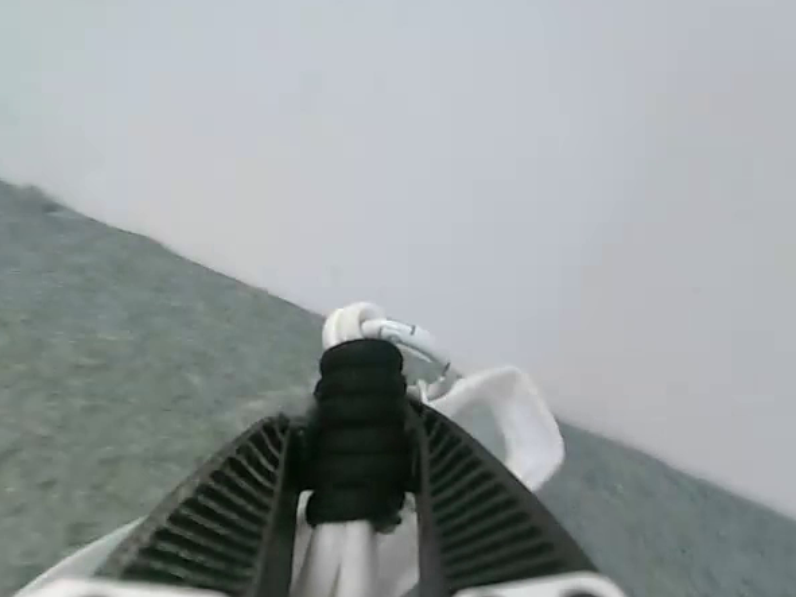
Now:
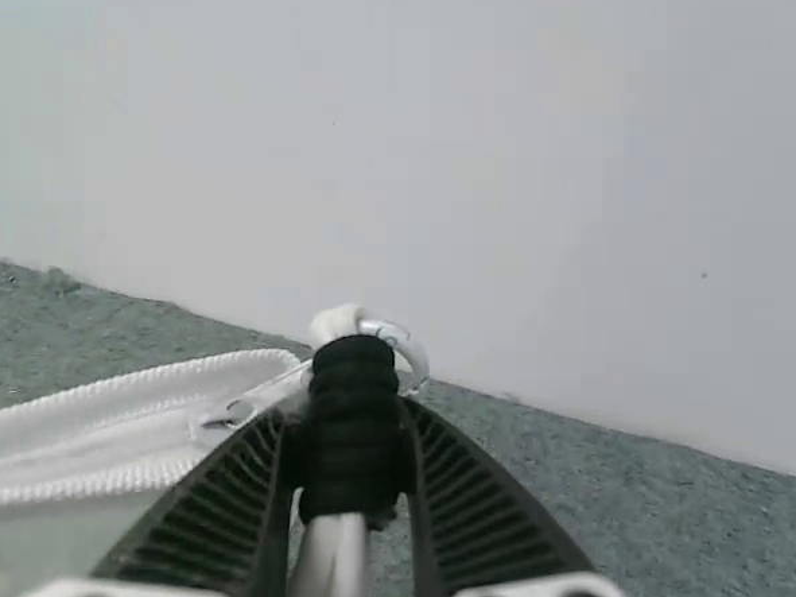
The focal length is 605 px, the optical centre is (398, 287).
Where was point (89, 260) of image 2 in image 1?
[72, 183]
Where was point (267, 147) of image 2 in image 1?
[279, 94]
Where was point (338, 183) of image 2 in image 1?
[349, 145]
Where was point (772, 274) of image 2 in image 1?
[769, 305]
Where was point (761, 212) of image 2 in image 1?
[772, 243]
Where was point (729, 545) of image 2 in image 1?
[681, 561]
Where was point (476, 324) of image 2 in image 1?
[466, 309]
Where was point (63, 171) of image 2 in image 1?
[57, 84]
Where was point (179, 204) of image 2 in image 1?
[177, 139]
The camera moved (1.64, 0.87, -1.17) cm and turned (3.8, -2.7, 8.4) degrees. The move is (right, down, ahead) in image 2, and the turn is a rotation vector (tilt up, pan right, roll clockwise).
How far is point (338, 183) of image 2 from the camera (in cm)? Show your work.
Match in image 1: (349, 145)
Lens distortion: small
Without the rotation = (349, 145) rotated by (-3.8, 2.7, -8.4) degrees = (361, 193)
Shift in x = 361 - 338 = 23 px
Pixels from centre = 361 - 398 = -37 px
Depth = (focal length × move right - pixels from centre × move ahead) / shift = (605 × 1.64 - (-37) × (-1.17)) / 23 = (992.2 - 43.29) / 23 = 948.91 / 23 = 41.3 cm
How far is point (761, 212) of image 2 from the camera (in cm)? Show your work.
Match in image 1: (772, 243)
Lens distortion: small
Without the rotation = (772, 243) rotated by (-3.8, 2.7, -8.4) degrees = (802, 225)
Shift in x = 802 - 761 = 41 px
Pixels from centre = 802 - 398 = 404 px
Depth = (focal length × move right - pixels from centre × move ahead) / shift = (605 × 1.64 - 404 × (-1.17)) / 41 = (992.2 - (-472.68)) / 41 = 1464.88 / 41 = 35.7 cm
